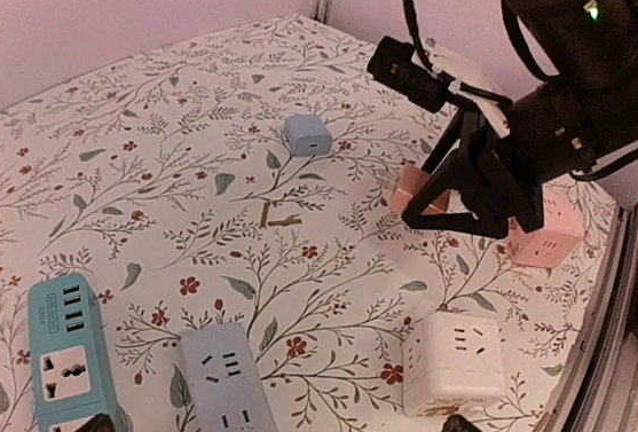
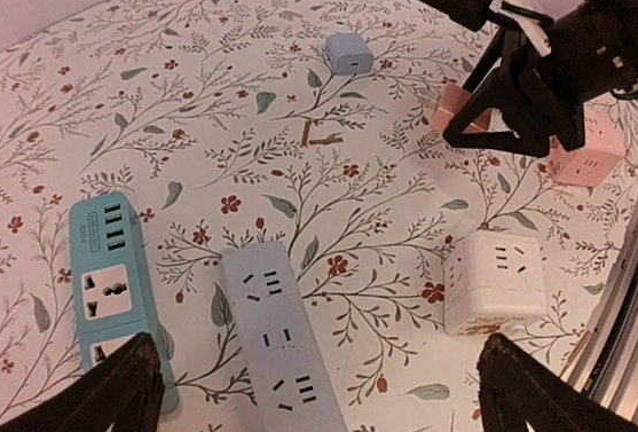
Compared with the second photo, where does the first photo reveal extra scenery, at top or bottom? top
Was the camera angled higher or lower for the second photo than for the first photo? lower
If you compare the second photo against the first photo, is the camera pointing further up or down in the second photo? down
